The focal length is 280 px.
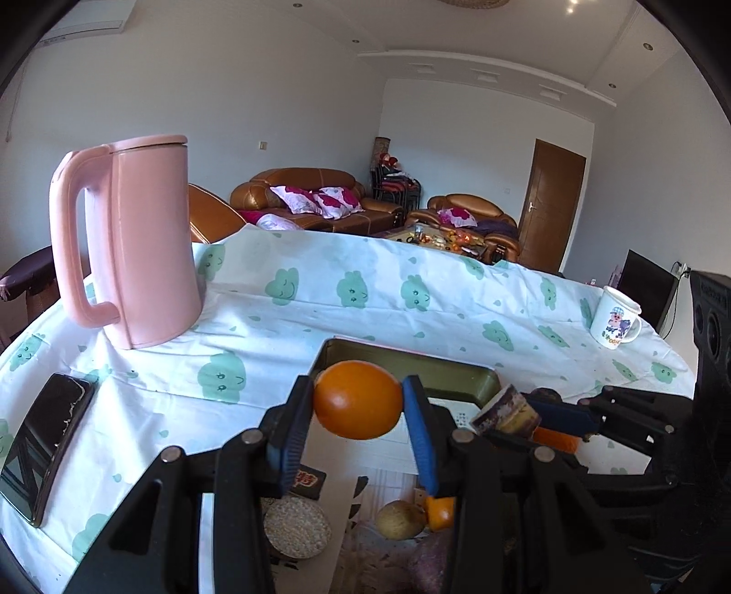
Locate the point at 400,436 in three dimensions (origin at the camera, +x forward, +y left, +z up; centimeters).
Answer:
(20.1, -3.3, -9.7)

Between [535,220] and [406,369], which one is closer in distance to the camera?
[406,369]

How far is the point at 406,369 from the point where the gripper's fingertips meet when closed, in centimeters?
11.5

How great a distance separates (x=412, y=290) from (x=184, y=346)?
310 millimetres

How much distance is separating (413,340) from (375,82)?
496.3 cm

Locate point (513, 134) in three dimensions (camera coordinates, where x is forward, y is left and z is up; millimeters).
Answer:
(3155, -2404, 2750)

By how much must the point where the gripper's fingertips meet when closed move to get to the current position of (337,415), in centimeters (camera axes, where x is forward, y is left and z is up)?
(-2.5, 0.8, -0.6)

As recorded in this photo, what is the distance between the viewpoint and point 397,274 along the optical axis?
1.348 ft

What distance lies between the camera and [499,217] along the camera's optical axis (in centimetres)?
347.3

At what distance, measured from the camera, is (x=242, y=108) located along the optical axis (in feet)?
6.46

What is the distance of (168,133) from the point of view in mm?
1484

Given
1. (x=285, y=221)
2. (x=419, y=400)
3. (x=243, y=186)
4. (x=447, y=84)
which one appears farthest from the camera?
(x=447, y=84)

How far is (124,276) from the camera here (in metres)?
0.20

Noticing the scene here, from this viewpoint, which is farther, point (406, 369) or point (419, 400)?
point (406, 369)

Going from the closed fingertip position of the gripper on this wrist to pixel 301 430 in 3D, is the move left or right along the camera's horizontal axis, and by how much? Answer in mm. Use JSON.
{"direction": "left", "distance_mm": 20}

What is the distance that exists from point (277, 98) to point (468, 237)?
242.6 centimetres

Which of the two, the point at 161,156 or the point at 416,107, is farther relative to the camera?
the point at 416,107

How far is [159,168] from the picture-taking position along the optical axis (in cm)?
18.6

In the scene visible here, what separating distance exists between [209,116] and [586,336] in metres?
2.79

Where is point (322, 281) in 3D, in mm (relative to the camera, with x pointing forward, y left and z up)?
(383, 49, 43)

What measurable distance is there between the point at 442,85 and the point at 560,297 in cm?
478.8

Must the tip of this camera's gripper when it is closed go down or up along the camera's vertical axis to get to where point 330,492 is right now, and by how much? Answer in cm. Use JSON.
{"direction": "down", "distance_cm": 8.1}

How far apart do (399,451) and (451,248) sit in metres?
2.05

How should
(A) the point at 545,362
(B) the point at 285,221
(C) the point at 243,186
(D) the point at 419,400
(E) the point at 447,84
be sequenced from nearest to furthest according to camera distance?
1. (D) the point at 419,400
2. (A) the point at 545,362
3. (B) the point at 285,221
4. (C) the point at 243,186
5. (E) the point at 447,84

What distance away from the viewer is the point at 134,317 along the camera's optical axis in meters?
0.22

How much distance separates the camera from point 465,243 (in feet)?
6.98

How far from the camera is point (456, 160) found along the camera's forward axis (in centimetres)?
376.1
